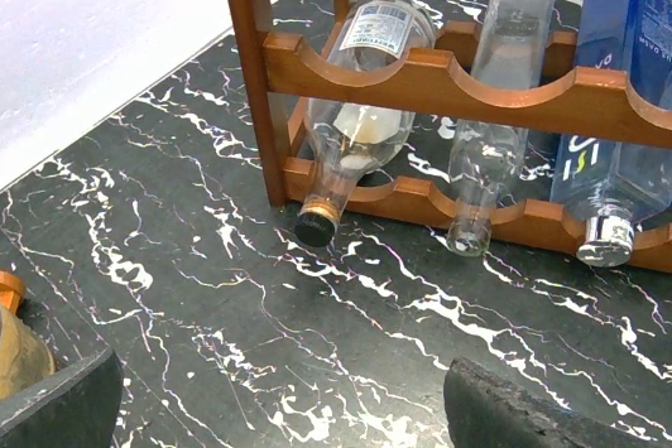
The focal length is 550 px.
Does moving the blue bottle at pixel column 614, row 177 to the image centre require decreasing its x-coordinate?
yes
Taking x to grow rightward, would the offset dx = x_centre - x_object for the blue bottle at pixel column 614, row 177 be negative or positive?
negative
